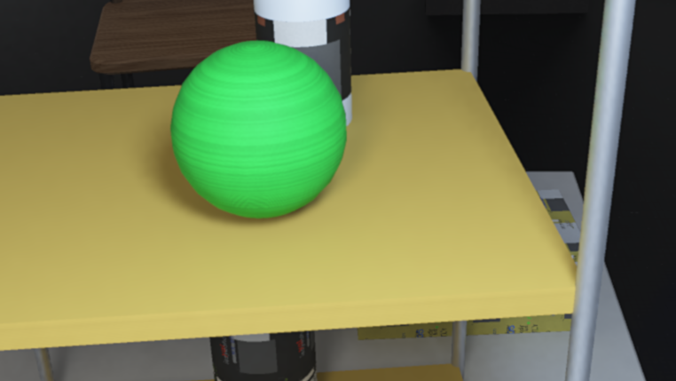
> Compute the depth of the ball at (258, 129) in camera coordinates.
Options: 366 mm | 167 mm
366 mm
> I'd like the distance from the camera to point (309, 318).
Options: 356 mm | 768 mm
356 mm
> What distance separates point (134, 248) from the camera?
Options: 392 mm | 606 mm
392 mm
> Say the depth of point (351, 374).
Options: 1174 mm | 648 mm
648 mm
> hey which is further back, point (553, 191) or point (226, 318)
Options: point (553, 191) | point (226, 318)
point (553, 191)
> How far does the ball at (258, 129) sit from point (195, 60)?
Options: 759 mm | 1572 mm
1572 mm
